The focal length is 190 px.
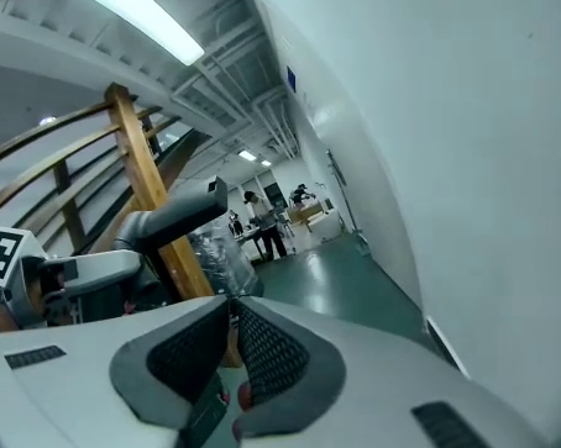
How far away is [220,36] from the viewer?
110.9 centimetres

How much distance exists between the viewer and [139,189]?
0.977 m

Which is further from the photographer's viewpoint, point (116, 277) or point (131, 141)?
point (131, 141)

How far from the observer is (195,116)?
6.412 feet

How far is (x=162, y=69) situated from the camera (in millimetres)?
1198

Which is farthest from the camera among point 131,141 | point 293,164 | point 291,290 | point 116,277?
point 293,164

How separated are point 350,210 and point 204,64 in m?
2.118

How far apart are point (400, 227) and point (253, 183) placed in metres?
4.309

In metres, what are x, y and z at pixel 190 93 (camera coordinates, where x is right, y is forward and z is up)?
(-1.065, 1.803, 1.658)

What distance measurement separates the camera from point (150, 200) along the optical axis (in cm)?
98.5

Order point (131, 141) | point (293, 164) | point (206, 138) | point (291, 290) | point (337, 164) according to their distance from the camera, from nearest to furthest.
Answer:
point (131, 141) < point (337, 164) < point (291, 290) < point (206, 138) < point (293, 164)

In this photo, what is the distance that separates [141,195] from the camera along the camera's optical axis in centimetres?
98.3

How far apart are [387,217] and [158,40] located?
1.823m

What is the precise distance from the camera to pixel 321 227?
404.8cm

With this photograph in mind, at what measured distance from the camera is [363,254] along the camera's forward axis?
2091 mm

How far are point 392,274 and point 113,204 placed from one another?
3.164 meters

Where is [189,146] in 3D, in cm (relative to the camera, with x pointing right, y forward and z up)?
(-108.7, 195.2, 95.2)

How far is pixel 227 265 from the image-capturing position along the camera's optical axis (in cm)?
176.7

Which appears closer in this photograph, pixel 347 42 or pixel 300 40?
pixel 347 42

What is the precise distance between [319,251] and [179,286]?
7.610 feet

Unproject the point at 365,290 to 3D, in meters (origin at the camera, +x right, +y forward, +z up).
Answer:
(0.712, 1.534, -0.554)

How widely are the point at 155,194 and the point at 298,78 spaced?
4.432ft

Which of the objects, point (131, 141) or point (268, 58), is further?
point (268, 58)
